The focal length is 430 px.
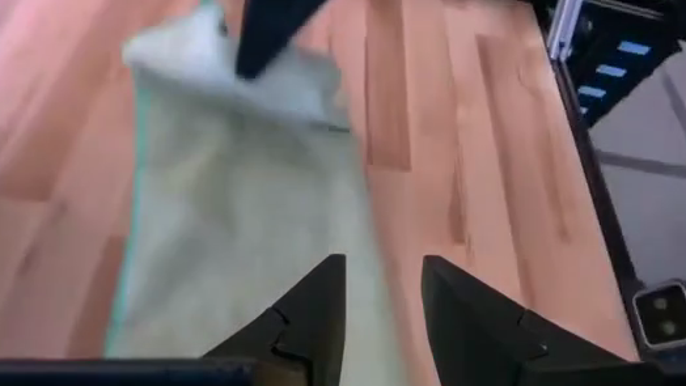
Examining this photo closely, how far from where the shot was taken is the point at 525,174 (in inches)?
15.55

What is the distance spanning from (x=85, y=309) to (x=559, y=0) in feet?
1.882

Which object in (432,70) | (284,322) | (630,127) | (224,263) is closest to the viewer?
(284,322)

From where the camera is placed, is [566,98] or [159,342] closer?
[159,342]

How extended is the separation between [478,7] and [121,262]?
1.608 feet

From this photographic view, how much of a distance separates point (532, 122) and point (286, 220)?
0.283 meters

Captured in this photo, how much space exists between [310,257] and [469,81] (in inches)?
10.55

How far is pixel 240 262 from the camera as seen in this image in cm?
29.5

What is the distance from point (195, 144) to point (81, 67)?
0.121 meters

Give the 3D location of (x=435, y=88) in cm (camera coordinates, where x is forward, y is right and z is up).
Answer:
(43.3, 9.4, 10.7)

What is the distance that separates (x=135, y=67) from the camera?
14.39 inches

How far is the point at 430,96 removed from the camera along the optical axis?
0.425 m

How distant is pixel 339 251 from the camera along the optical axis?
314 mm

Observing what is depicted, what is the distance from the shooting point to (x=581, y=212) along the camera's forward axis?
0.384 m

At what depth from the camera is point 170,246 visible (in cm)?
29.1

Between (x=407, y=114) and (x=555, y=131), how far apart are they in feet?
0.538

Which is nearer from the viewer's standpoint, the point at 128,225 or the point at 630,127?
the point at 128,225

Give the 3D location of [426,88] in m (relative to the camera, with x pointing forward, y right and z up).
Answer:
(0.430, 0.084, 0.106)

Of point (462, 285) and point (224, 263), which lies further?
point (224, 263)

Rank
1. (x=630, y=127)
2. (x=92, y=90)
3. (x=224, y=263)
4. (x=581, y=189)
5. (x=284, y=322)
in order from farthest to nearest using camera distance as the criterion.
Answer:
(x=630, y=127) → (x=581, y=189) → (x=92, y=90) → (x=224, y=263) → (x=284, y=322)

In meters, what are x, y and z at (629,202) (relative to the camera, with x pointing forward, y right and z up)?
(1.598, 1.103, -0.036)

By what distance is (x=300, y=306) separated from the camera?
0.074 meters

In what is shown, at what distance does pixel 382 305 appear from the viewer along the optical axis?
0.299 meters
